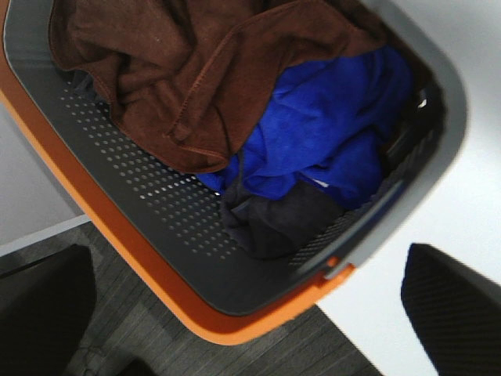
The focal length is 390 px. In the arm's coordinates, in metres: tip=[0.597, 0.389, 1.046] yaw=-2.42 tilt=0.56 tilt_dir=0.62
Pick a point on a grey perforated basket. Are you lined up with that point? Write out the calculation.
Grey perforated basket: pixel (141, 196)
Spot straight below the gripper: (411, 127)
Error right in the image ≈ -0.220 m
Error up in the image ≈ -0.076 m
Image right, in the arm's axes = (cos(yaw), sin(yaw)) = (cos(-2.42), sin(-2.42)) = (-0.751, -0.661)
Image up, in the arm's axes = (-sin(yaw), cos(yaw)) = (0.661, -0.751)
Move = error right × image right + error up × image up = -0.220 × (-0.751, -0.661) + (-0.076) × (0.661, -0.751) = (0.115, 0.202) m
Goal = tip + move = (0.597, 0.389) + (0.115, 0.202) = (0.712, 0.591) m
Length of the move = √(0.115² + 0.202²) = 0.232 m
Lined up (within 0.02 m)? 0.232 ≥ 0.02, so no
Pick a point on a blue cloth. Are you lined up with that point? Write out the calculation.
Blue cloth: pixel (329, 133)
Spot straight below the gripper: (411, 127)
Error right in the image ≈ -0.054 m
Error up in the image ≈ -0.001 m
Image right, in the arm's axes = (cos(yaw), sin(yaw)) = (cos(-2.42), sin(-2.42)) = (-0.751, -0.661)
Image up, in the arm's axes = (-sin(yaw), cos(yaw)) = (0.661, -0.751)
Move = error right × image right + error up × image up = -0.054 × (-0.751, -0.661) + (-0.001) × (0.661, -0.751) = (0.040, 0.036) m
Goal = tip + move = (0.597, 0.389) + (0.040, 0.036) = (0.637, 0.425) m
Length of the move = √(0.040² + 0.036²) = 0.054 m
Lined up (within 0.02 m)? 0.054 ≥ 0.02, so no
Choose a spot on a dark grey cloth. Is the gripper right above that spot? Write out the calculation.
Dark grey cloth: pixel (282, 222)
Spot straight below the gripper: (411, 127)
Error right in the image ≈ -0.095 m
Error up in the image ≈ -0.095 m
Image right, in the arm's axes = (cos(yaw), sin(yaw)) = (cos(-2.42), sin(-2.42)) = (-0.751, -0.661)
Image up, in the arm's axes = (-sin(yaw), cos(yaw)) = (0.661, -0.751)
Move = error right × image right + error up × image up = -0.095 × (-0.751, -0.661) + (-0.095) × (0.661, -0.751) = (0.009, 0.134) m
Goal = tip + move = (0.597, 0.389) + (0.009, 0.134) = (0.606, 0.523) m
Length of the move = √(0.009² + 0.134²) = 0.134 m
Lined up (within 0.02 m)? 0.134 ≥ 0.02, so no
